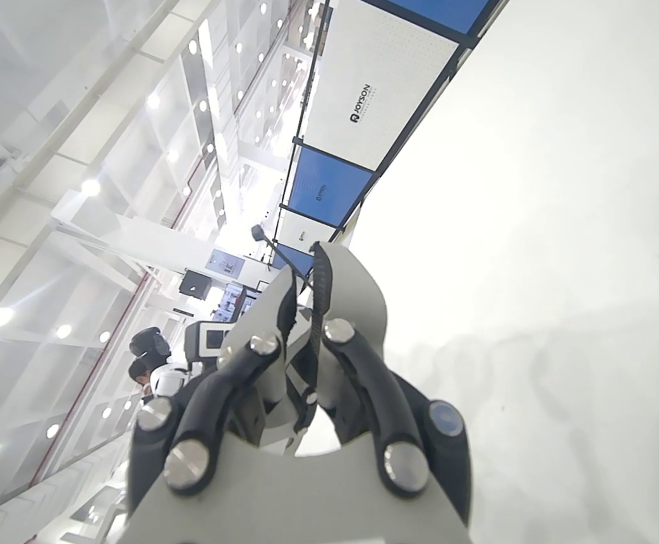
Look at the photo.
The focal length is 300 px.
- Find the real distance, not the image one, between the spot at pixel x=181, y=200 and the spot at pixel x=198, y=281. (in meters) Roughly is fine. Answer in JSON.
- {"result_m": 4.0}
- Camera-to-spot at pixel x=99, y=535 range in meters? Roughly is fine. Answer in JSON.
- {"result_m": 6.3}
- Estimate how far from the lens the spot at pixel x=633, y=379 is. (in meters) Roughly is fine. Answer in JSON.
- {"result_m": 0.1}
